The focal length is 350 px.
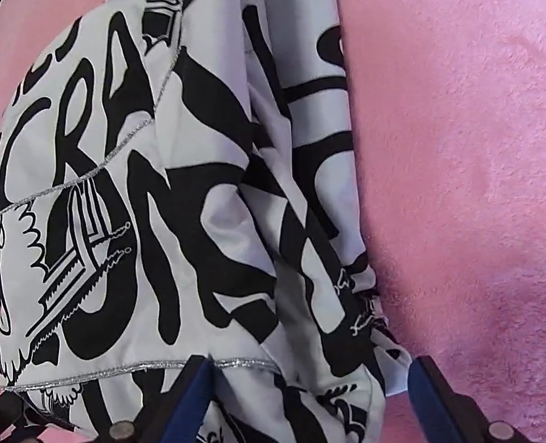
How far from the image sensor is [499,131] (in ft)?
0.407

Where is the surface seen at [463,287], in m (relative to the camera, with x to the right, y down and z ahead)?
(0.082, 0.027, 0.131)

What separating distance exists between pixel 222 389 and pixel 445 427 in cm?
7.9

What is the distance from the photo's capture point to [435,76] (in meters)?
0.138

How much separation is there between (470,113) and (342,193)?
70 millimetres

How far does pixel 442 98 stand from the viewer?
137 millimetres

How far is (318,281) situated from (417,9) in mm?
143

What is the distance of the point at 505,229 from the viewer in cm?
12.2

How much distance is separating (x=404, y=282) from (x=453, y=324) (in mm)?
30

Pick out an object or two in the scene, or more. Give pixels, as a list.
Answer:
- folded garment (196, 196)

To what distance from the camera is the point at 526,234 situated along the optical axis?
4.62 inches

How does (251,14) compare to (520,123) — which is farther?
(251,14)

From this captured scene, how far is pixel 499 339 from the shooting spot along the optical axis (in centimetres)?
12.1

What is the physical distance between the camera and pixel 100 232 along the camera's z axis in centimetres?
19.0

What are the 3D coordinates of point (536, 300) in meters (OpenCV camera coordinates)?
(0.112, 0.030, 0.114)

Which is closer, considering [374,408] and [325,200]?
[374,408]

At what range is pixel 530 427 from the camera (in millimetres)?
108
